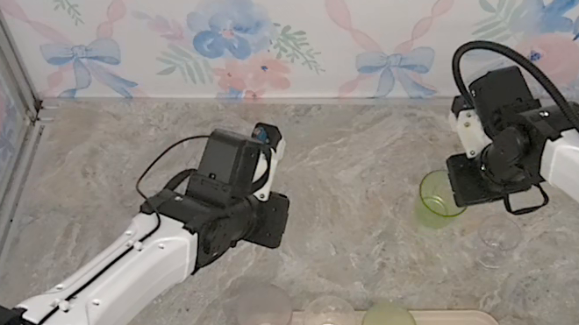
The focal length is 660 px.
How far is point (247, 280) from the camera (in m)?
1.007
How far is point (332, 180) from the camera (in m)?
1.132
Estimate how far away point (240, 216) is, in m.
0.749
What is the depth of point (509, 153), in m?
0.710
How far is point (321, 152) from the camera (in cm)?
117.5
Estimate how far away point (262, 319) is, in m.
0.945
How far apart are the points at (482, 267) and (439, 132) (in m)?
0.294
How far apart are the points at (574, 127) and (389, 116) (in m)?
0.592
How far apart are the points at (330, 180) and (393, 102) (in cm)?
24.5
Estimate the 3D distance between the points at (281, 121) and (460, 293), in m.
0.458
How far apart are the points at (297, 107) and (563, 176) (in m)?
0.660
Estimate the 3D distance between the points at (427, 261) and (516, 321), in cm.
15.7
